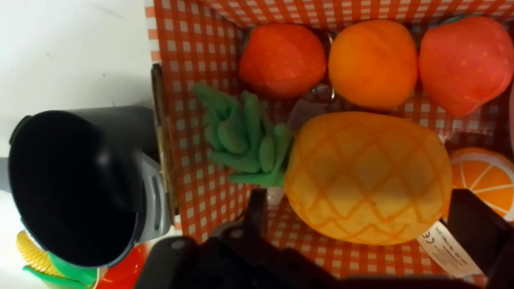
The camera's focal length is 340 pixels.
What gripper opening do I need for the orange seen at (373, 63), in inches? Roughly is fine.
2 inches
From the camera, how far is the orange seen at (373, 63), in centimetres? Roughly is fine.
19 centimetres
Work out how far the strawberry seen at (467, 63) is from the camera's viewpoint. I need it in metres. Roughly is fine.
0.18 metres
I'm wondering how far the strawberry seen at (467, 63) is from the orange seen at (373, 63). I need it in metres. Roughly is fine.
0.05 metres
